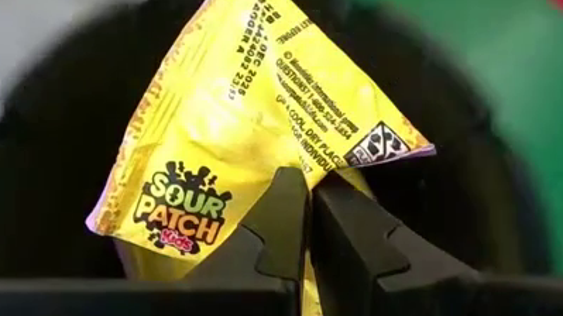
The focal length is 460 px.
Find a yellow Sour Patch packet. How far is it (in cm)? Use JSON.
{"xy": [261, 103], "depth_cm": 10.6}
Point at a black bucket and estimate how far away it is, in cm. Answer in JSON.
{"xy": [459, 192], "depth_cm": 16.2}
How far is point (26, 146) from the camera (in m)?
0.153
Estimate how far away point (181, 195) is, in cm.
11.1
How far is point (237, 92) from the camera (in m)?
0.107
